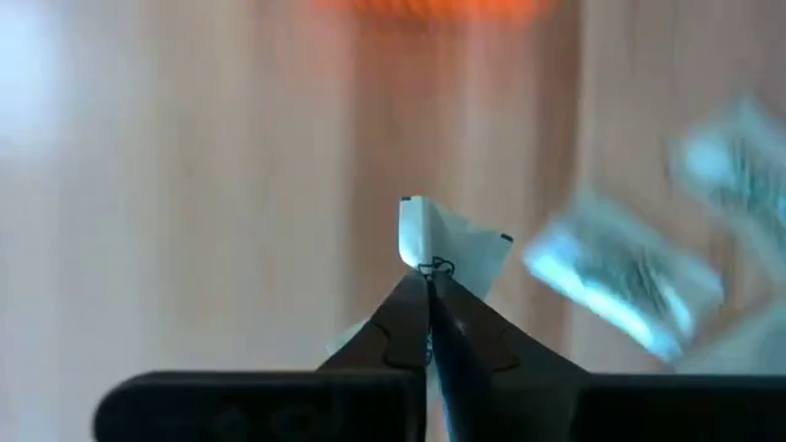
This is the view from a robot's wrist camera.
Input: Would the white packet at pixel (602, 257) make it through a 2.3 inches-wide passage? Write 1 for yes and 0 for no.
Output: 1
